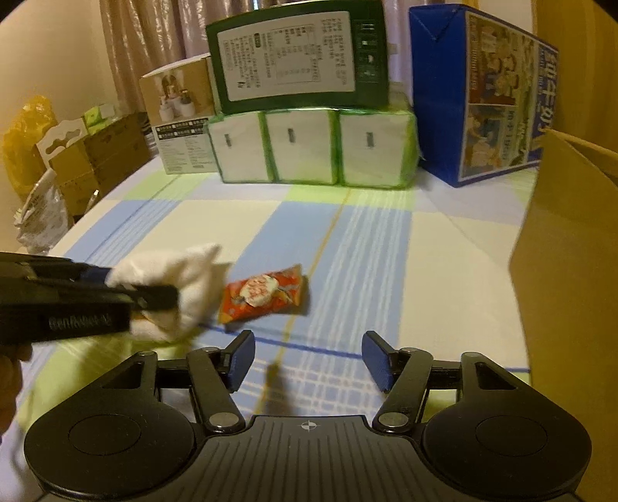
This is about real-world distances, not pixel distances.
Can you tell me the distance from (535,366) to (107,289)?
258 mm

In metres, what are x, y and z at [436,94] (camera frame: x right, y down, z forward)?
(0.150, -0.204, 0.272)

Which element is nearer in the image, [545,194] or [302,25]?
[545,194]

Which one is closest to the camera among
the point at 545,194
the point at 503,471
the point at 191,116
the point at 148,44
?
the point at 503,471

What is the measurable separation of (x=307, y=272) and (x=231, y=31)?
28.0 centimetres

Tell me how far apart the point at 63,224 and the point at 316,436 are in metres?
1.191

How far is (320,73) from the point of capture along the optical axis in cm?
25.4

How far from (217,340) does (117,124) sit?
1194 millimetres

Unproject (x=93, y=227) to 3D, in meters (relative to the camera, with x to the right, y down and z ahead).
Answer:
(-0.331, -0.061, 0.351)

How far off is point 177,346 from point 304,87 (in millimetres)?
280

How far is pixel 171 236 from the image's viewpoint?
0.301 meters

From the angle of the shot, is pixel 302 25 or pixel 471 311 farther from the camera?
pixel 302 25

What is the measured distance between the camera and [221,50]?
25.2 centimetres

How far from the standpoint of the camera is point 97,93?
1.215 m

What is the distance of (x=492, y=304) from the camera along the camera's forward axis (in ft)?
0.621

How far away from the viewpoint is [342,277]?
0.229 metres

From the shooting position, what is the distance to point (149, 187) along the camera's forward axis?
41.2 cm

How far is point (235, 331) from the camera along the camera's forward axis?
0.201 m

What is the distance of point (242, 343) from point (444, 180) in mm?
325

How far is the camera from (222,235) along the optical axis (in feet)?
0.948

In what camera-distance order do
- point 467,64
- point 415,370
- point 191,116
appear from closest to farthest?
point 415,370 < point 467,64 < point 191,116

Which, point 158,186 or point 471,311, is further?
point 158,186

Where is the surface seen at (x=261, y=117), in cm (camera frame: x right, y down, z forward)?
(-5.5, -17.3, 30.0)
